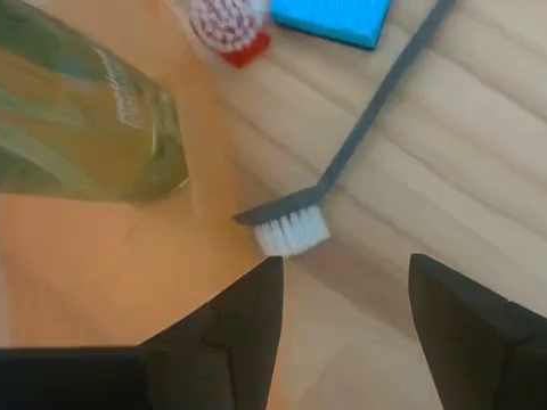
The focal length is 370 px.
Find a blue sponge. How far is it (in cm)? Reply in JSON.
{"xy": [343, 21], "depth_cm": 20.0}
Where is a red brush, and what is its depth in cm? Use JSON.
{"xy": [227, 21], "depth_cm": 19.4}
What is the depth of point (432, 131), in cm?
20.4
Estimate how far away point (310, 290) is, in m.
0.211
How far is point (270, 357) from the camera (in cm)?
8.5
